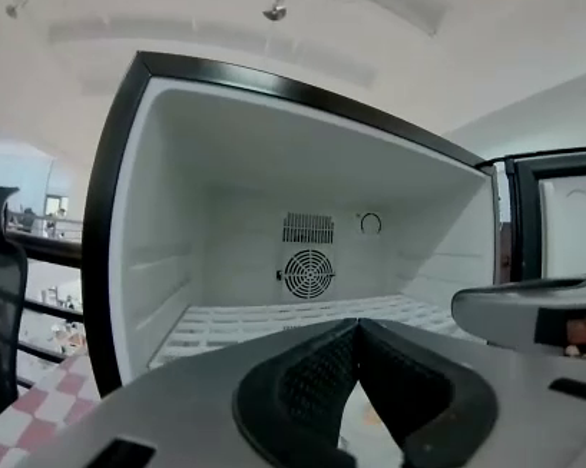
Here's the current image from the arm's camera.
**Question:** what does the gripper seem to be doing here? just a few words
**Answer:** reaching into an open fridge

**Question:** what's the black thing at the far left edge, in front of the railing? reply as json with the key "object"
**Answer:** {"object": "chair"}

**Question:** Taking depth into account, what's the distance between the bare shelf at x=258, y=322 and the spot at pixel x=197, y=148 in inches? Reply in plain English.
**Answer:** The bare shelf at x=258, y=322 and the spot at pixel x=197, y=148 sit about 7.7 inches from each other.

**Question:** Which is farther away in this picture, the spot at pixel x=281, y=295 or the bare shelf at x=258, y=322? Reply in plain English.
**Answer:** Of the spot at pixel x=281, y=295 and the bare shelf at x=258, y=322, the one farther from the camera is the spot at pixel x=281, y=295.

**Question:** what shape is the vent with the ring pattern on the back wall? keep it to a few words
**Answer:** round, like a circle

